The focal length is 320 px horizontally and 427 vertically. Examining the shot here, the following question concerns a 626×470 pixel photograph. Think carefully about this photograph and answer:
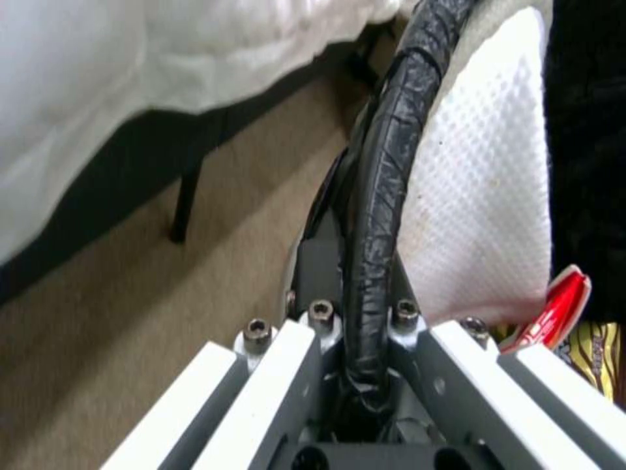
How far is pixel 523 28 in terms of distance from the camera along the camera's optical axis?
96 mm

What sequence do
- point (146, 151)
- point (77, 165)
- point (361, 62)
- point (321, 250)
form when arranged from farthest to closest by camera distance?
point (361, 62) > point (146, 151) > point (77, 165) > point (321, 250)

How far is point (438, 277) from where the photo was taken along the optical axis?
0.449 ft

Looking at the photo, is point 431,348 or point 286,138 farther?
point 286,138

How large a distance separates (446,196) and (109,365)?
47.3 cm

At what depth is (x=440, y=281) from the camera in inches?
5.44

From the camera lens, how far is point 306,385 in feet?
0.25

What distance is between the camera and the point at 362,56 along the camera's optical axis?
1253mm

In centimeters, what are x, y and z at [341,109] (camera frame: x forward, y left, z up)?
(107.8, -10.4, 31.2)

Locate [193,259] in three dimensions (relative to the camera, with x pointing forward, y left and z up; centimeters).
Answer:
(56.3, 20.8, -3.6)

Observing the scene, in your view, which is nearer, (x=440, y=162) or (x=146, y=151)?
(x=440, y=162)

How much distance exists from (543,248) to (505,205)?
0.082 ft

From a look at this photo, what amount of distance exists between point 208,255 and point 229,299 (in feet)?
0.24

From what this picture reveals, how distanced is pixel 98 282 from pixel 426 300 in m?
0.49

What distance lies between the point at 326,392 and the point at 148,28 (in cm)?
14.6

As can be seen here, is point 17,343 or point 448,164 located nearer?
point 448,164

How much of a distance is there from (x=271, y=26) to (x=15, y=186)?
174mm

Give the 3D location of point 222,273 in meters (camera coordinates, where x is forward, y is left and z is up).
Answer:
(0.579, 0.161, -0.056)

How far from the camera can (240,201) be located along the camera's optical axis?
26.70 inches

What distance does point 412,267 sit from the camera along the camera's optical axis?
134 millimetres

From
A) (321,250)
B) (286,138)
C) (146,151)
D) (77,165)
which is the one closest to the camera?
(321,250)

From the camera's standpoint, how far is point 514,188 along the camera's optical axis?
11.5 centimetres

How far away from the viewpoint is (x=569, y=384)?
0.07m
